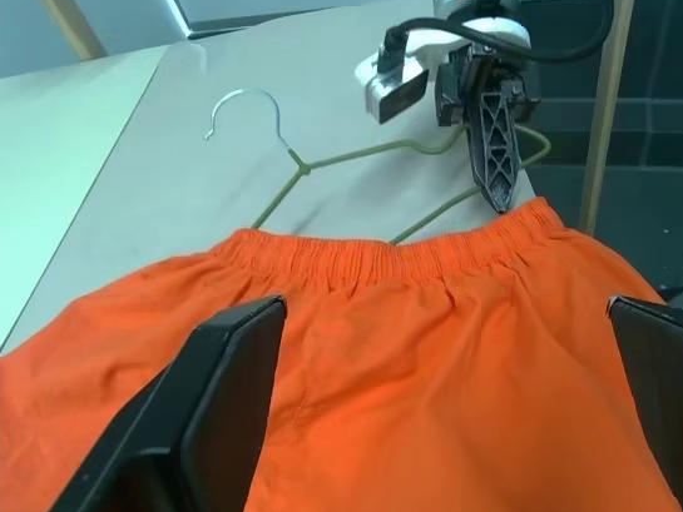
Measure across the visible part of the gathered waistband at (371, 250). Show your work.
Physical size: about 20.6 cm
Edges: (237, 265), (552, 231)
Size in the image = sqrt((552 - 237)^2 + (265 - 231)^2) = 317 px
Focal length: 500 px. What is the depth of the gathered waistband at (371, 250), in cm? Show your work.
Depth = focal length * physical size / size in the image = 500 * 20.6 / 317 = 32.5 cm
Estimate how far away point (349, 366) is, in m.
0.274
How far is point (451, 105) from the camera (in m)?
0.336
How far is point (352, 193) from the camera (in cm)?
39.7
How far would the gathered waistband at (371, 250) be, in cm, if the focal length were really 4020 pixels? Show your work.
Depth = focal length * physical size / size in the image = 4020 * 20.6 / 317 = 261.2 cm
